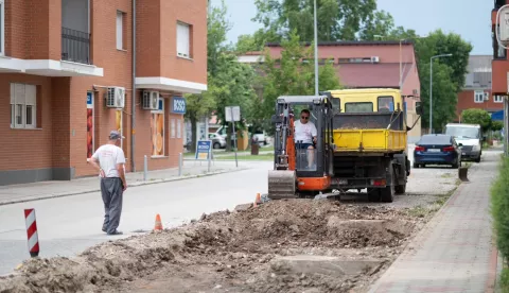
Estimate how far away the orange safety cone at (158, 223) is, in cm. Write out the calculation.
Edge pixels: (158, 213), (158, 231)
Physical size ≈ 28.7 cm
Apparent size = 231 - 213 = 18 px
Focal length ≈ 930 px
Depth = focal length · physical size / apparent size = 930 · 28.7 / 18 = 1482.8 cm
